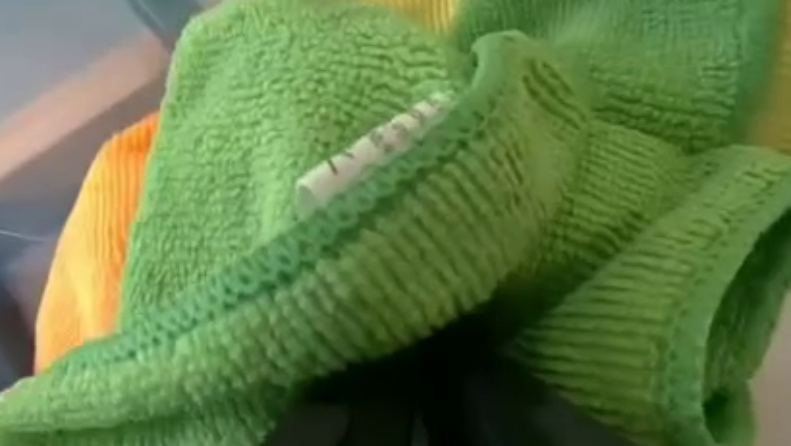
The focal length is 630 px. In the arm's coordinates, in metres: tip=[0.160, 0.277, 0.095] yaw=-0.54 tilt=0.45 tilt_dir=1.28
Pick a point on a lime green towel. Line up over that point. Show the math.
Lime green towel: pixel (477, 213)
Where the gripper would land: (432, 316)
Gap right in the picture ≈ 0.008 m
Gap up in the picture ≈ 0.019 m
Picture right, in the arm's axes = (cos(yaw), sin(yaw)) = (cos(-0.54), sin(-0.54)) = (0.858, -0.514)
Picture up, in the arm's axes = (-sin(yaw), cos(yaw)) = (0.514, 0.858)
Move = gap right · picture right + gap up · picture up = 0.008 · (0.858, -0.514) + 0.019 · (0.514, 0.858) = (0.017, 0.012) m
Goal = tip + move = (0.160, 0.277) + (0.017, 0.012) = (0.177, 0.289) m
Distance to move = √(0.017² + 0.012²) = 0.021 m
Already lined up (within 0.02 m)? 0.021 ≥ 0.02, so no
